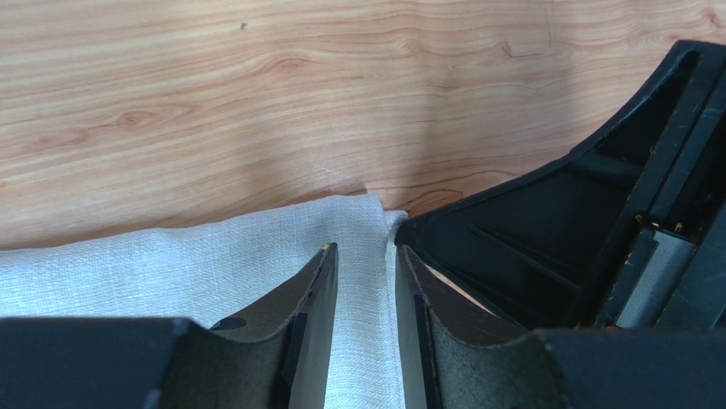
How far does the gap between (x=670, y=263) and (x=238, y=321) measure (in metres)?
0.11

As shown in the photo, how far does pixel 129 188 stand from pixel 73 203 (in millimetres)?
19

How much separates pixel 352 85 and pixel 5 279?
0.15 meters

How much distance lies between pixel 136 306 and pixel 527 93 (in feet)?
0.68

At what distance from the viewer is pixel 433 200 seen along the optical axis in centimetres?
18.6

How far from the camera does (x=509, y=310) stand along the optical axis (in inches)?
5.37

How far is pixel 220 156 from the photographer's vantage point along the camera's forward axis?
15.3cm

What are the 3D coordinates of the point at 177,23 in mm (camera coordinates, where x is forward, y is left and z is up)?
(143, 71, 69)

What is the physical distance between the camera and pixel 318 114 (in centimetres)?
16.4

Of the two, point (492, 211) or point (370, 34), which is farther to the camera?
point (370, 34)

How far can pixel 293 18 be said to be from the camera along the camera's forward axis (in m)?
0.16

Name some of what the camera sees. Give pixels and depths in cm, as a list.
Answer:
- cloth (169, 265): 14.6 cm

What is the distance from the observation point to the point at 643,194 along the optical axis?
103 millimetres

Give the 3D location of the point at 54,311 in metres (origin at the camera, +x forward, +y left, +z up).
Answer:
(0.133, 0.111, -0.038)

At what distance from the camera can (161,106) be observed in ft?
0.47

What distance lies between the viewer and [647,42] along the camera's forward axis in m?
0.22

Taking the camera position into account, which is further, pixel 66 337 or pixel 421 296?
pixel 421 296

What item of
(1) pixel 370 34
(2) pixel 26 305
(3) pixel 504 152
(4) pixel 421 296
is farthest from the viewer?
(3) pixel 504 152
